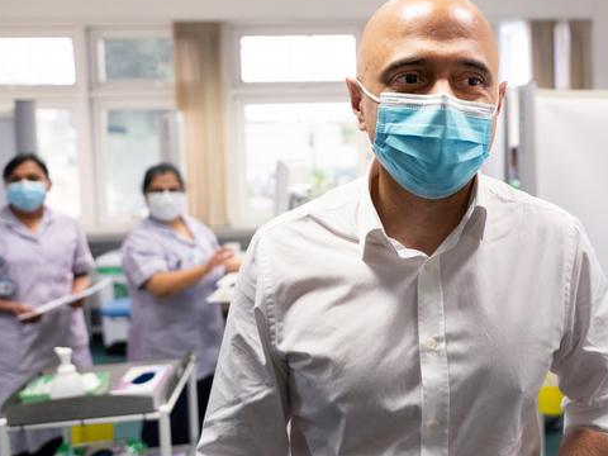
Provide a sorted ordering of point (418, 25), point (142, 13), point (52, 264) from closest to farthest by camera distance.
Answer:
point (418, 25) → point (52, 264) → point (142, 13)

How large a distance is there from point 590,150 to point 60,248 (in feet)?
6.96

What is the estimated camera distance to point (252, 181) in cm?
578

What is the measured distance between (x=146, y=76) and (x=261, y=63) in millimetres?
1032

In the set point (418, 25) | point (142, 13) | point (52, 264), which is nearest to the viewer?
point (418, 25)

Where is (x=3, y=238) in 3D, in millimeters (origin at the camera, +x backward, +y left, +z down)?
(-2521, 1203, 43)

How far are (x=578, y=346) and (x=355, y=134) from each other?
4895 mm

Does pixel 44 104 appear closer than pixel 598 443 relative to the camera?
No

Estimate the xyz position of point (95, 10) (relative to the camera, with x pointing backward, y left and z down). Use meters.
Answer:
(-5.22, 1.73, -1.80)

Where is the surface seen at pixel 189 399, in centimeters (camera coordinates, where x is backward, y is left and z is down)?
(-242, 44, 66)

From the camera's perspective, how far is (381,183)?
3.17 ft

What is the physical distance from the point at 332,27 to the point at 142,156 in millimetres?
2066

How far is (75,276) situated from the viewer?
8.92 ft

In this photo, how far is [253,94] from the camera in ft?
18.3

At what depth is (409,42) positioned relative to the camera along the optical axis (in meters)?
0.83

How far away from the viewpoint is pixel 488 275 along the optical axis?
896 millimetres

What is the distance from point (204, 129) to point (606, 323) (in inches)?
187

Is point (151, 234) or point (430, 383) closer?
point (430, 383)

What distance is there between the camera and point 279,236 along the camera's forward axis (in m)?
0.93

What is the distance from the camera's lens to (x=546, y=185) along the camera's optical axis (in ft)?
7.51

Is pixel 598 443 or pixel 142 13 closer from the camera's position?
pixel 598 443

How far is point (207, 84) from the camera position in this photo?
17.6 feet

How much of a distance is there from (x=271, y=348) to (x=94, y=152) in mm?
5059
